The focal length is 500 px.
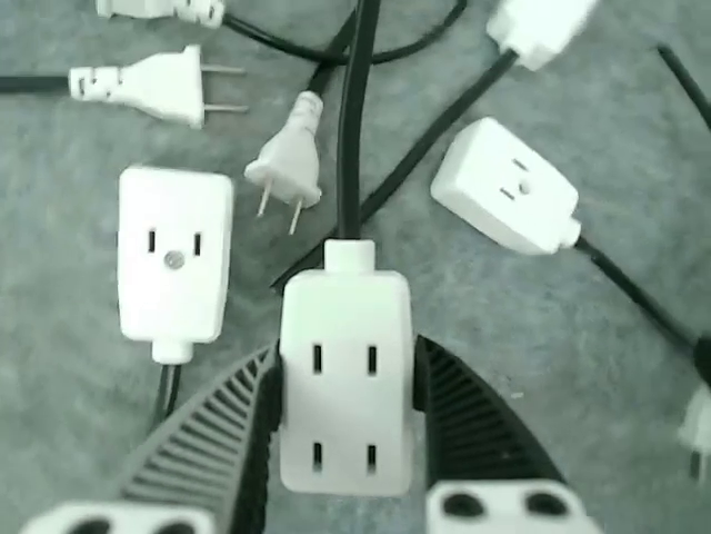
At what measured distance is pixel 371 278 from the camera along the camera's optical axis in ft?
0.37

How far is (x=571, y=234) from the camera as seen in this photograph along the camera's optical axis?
18.9 centimetres

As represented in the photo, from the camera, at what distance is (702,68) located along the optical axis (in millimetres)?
235

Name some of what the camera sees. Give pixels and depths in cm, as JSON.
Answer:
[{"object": "white outlet block", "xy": [347, 384], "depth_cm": 11.2}]

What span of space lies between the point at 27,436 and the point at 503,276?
0.17 meters

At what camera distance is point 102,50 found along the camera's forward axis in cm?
16.6

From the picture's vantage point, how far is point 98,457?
0.15 meters

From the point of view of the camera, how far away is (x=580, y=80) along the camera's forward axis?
216mm

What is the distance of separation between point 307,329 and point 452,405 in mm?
35

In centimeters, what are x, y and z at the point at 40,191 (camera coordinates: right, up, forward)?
(-9.7, 2.3, 15.5)

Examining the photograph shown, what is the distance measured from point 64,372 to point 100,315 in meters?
0.02

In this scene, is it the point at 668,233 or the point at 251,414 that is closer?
the point at 251,414

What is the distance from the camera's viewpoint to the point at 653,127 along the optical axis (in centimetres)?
22.3

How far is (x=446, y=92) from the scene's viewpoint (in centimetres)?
19.8

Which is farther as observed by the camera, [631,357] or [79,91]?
[631,357]

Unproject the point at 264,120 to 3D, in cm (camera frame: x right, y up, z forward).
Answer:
(-3.1, 5.2, 17.7)
